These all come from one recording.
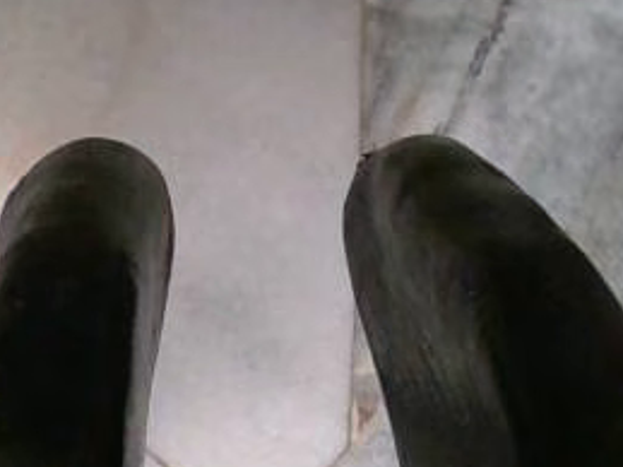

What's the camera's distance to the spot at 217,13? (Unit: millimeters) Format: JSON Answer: {"value_mm": 652}
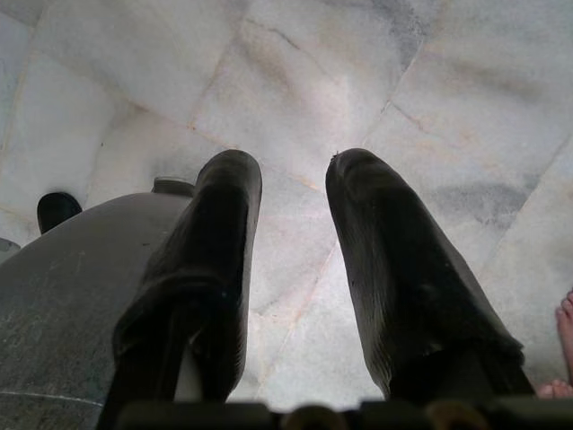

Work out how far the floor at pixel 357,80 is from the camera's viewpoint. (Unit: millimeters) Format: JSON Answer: {"value_mm": 626}
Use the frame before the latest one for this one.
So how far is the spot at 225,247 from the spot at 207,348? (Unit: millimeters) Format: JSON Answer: {"value_mm": 69}
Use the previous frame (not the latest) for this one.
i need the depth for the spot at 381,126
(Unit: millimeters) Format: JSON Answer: {"value_mm": 671}
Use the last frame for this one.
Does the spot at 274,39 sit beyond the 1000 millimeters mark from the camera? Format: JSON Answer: {"value": false}
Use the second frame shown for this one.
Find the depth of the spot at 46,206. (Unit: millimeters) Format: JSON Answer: {"value_mm": 602}
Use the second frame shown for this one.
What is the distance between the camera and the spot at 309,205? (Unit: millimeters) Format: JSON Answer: {"value_mm": 649}
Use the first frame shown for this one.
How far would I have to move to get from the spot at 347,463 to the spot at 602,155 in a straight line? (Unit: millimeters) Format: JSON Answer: {"value_mm": 277}
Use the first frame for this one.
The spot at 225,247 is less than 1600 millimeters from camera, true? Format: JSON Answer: {"value": true}
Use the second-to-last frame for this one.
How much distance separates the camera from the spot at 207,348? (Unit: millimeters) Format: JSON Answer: {"value_mm": 649}
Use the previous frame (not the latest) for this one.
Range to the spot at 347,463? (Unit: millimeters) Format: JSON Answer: {"value_mm": 667}
